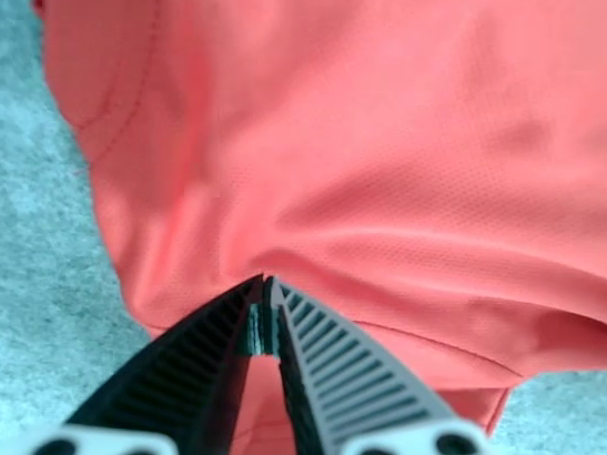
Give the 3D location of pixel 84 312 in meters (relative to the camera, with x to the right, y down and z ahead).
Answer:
(-0.078, 0.030, 0.179)

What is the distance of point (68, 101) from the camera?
0.139m

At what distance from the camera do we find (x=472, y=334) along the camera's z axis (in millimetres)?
185

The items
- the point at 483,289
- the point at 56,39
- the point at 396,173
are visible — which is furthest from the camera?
the point at 483,289

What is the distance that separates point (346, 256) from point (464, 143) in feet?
0.167

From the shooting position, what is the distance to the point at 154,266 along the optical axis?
0.529ft

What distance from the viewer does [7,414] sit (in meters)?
0.207

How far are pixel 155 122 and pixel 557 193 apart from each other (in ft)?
0.403

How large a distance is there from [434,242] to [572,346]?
0.074m

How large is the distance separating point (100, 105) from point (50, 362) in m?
0.108

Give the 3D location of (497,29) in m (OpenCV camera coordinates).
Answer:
(0.052, -0.053, 0.134)

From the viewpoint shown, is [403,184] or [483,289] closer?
[403,184]

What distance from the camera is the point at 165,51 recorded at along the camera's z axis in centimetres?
13.3

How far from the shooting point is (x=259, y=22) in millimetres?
127

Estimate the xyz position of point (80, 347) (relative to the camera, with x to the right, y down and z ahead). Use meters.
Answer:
(-0.084, 0.045, 0.188)

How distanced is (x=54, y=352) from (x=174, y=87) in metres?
0.116

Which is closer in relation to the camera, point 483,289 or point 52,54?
point 52,54

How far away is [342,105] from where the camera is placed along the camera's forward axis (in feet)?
0.460

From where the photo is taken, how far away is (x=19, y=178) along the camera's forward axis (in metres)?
0.151

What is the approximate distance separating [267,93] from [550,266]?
11.1 cm

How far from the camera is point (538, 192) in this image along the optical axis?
155 mm

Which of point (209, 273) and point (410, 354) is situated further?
point (410, 354)

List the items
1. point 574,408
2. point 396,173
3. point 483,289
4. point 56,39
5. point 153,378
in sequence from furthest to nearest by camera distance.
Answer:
1. point 574,408
2. point 483,289
3. point 396,173
4. point 56,39
5. point 153,378
